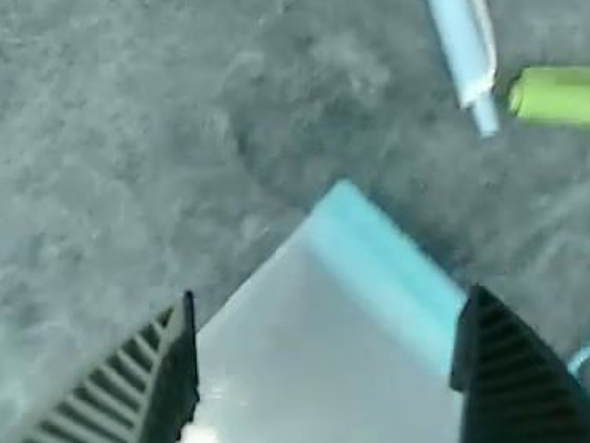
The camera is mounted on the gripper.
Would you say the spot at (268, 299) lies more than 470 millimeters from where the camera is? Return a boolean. False
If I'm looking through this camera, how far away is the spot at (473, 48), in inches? Approximately 8.2 inches.
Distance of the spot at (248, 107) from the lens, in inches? Approximately 8.3 inches.
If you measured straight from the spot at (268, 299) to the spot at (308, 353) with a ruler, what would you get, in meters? Approximately 0.019 meters.
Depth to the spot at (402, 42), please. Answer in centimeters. Approximately 21.1 centimeters.
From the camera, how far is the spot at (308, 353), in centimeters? Approximately 20.3 centimeters.
